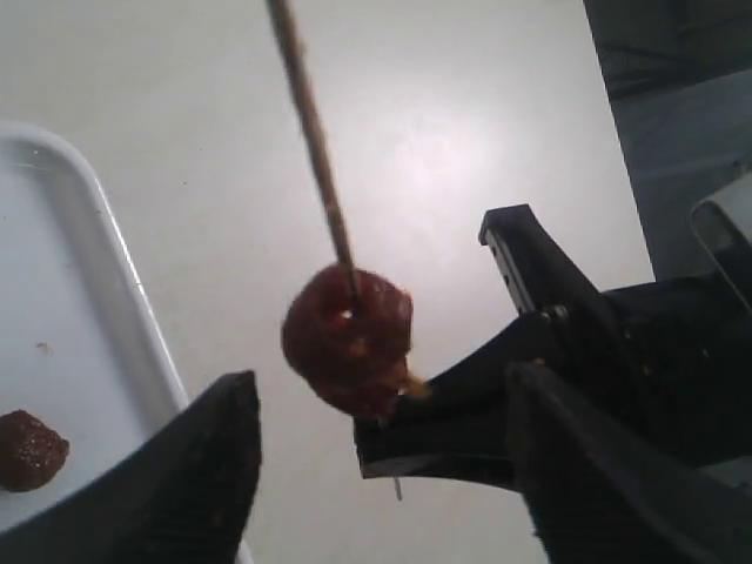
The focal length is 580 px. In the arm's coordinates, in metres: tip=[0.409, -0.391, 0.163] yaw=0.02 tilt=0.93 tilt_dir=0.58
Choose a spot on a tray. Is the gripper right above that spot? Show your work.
Tray: at (87, 364)
Going straight down, the gripper lands at: (46, 357)
Gap right in the picture ≈ 0.016 m
Gap up in the picture ≈ -0.003 m
Picture right, in the arm's axes = (cos(yaw), sin(yaw)) = (cos(0.02), sin(0.02)) = (1.000, 0.020)
Picture up, in the arm's axes = (-sin(yaw), cos(yaw)) = (-0.020, 1.000)
Move = gap right × picture right + gap up × picture up = 0.016 × (1.000, 0.020) + (-0.003) × (-0.020, 1.000) = (0.016, -0.003) m
Goal = tip + move = (0.409, -0.391) + (0.016, -0.003) = (0.425, -0.394) m
Distance to move = √(0.016² + (-0.003)²) = 0.016 m
Lined up (within 0.02 m)? 0.016 < 0.02, so yes
